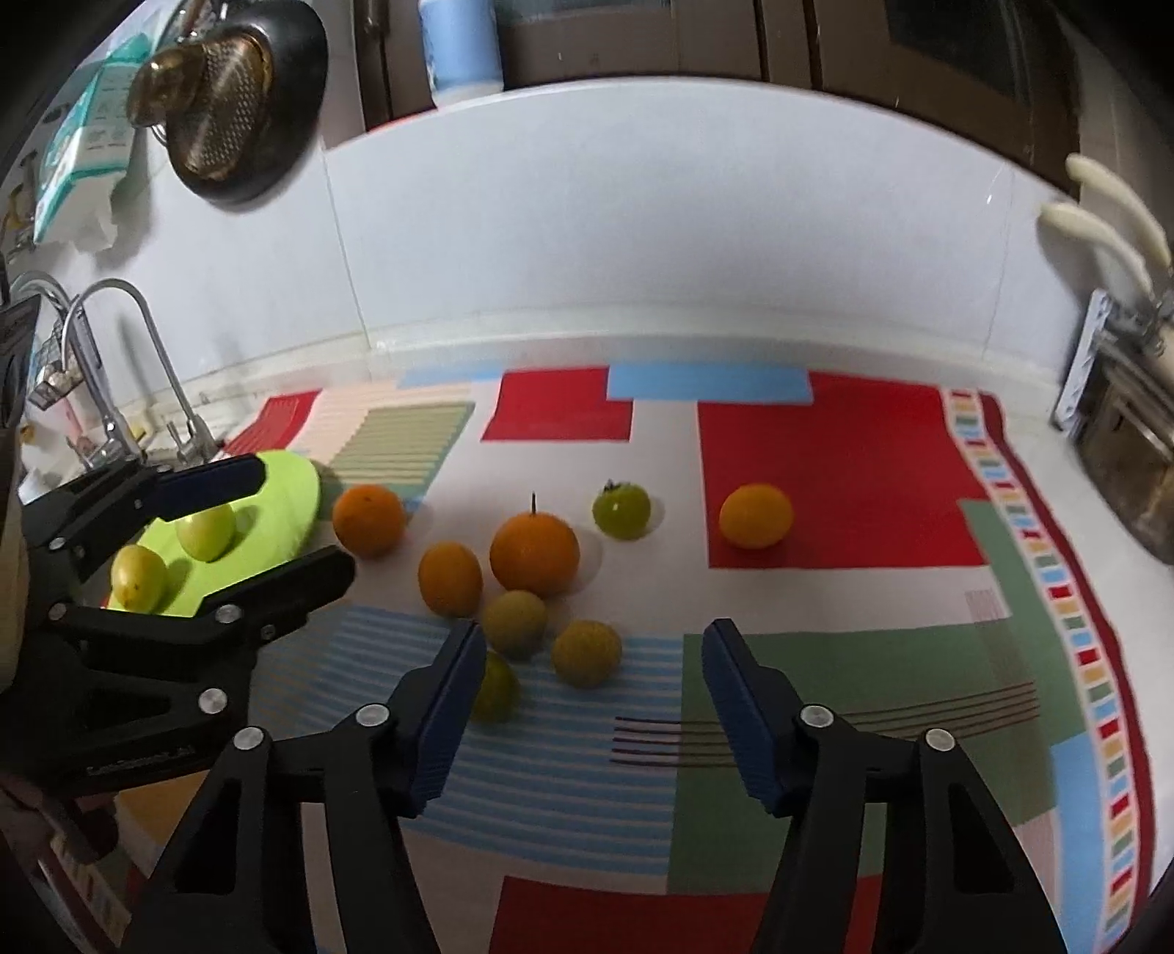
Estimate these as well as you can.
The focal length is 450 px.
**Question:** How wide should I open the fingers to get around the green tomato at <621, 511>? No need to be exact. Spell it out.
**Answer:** Three centimetres

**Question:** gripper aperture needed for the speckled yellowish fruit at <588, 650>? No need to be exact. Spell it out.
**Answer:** Three centimetres

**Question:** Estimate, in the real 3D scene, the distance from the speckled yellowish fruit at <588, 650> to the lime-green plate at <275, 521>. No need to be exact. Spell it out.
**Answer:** Twenty-three centimetres

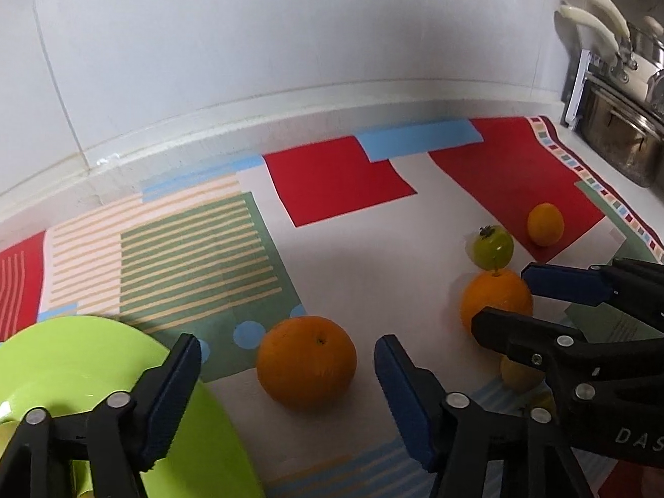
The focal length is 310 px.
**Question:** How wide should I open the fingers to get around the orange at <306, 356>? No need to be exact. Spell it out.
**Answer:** Four centimetres

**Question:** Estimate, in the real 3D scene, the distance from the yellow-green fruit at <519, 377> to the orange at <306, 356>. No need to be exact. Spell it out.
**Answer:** Eleven centimetres

